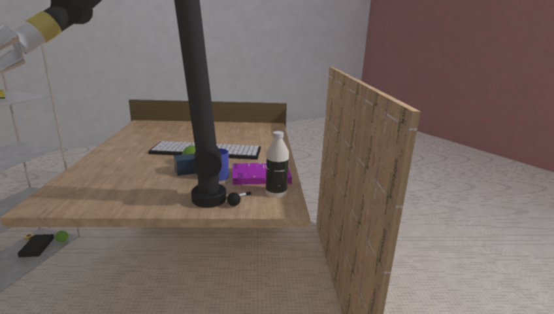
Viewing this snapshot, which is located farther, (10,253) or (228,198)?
(10,253)

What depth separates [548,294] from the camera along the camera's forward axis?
1.642 meters

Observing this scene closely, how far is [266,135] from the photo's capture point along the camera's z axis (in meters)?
1.661

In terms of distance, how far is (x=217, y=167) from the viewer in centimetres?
94.3

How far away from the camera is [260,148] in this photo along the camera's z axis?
1476 millimetres

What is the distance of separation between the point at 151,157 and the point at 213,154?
0.505 m

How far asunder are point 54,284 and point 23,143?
74.8 centimetres

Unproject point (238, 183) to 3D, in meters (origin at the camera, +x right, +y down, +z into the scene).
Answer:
(-0.125, 0.087, 1.124)

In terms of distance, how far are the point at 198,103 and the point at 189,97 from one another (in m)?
0.031

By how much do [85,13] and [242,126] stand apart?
3.120 ft

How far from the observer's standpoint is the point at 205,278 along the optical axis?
5.455 ft

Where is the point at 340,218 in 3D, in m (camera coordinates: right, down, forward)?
(0.283, 0.274, 1.527)

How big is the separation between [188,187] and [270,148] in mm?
299

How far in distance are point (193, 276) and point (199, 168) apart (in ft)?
3.090

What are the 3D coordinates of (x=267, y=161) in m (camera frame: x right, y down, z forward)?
(-0.028, 0.013, 1.025)

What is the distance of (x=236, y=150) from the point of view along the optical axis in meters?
1.385

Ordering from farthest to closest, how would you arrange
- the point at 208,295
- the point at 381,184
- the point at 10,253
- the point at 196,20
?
the point at 10,253, the point at 208,295, the point at 381,184, the point at 196,20

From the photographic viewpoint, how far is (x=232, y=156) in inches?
52.89

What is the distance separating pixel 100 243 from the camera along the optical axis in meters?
1.895

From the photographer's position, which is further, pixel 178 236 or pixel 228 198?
pixel 178 236

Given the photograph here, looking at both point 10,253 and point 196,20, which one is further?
point 10,253

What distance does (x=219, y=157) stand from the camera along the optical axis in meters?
0.934

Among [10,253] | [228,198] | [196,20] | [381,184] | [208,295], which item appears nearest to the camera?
[196,20]
